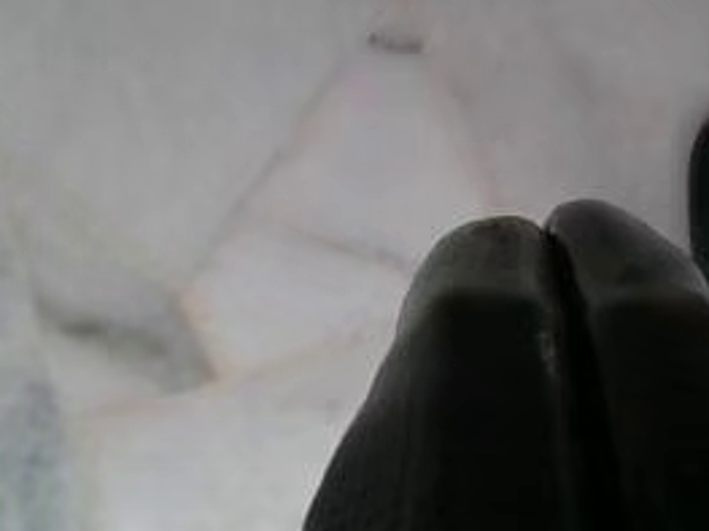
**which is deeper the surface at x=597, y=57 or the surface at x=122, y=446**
Looking at the surface at x=597, y=57 and the surface at x=122, y=446, the one further back is the surface at x=122, y=446.

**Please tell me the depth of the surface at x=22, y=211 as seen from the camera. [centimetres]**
The surface at x=22, y=211 appears at a camera distance of 72.0 cm.

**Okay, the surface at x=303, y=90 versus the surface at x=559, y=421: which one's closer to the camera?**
Depth-wise, of the surface at x=303, y=90 and the surface at x=559, y=421, the nearer is the surface at x=559, y=421.

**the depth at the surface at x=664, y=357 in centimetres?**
The surface at x=664, y=357 appears at a camera distance of 6.8 cm.

